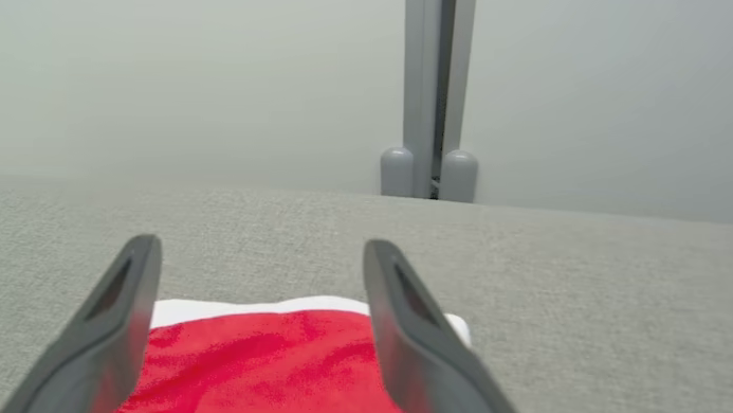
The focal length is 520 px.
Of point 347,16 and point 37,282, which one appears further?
point 347,16

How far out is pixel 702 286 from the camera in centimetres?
28.3

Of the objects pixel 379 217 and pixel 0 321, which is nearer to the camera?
pixel 0 321

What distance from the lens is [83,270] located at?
0.28 metres

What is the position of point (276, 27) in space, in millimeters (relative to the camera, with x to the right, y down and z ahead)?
(-100, -200, 574)

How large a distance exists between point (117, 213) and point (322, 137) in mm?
339

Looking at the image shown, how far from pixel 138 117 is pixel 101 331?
68.0cm

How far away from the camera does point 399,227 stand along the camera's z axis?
32.9 centimetres

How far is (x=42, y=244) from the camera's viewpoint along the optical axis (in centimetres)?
30.9

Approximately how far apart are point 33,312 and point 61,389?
0.24 metres

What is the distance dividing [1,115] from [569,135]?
0.79m

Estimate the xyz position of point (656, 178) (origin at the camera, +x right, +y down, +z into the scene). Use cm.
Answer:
(30.0, -2.9, 60.4)

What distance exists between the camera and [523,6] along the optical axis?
0.53m

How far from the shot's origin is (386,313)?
91 millimetres

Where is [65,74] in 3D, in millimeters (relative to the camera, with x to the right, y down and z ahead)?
(-414, -185, 657)

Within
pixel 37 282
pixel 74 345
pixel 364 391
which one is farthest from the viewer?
pixel 37 282

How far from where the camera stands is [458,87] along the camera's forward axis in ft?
1.92

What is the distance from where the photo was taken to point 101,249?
304 mm

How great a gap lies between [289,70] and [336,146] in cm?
11.0

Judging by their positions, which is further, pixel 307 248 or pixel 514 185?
pixel 514 185

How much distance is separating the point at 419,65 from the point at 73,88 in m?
0.47

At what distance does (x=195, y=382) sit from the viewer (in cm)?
18.4

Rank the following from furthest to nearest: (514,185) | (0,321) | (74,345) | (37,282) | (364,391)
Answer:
(514,185)
(37,282)
(0,321)
(364,391)
(74,345)
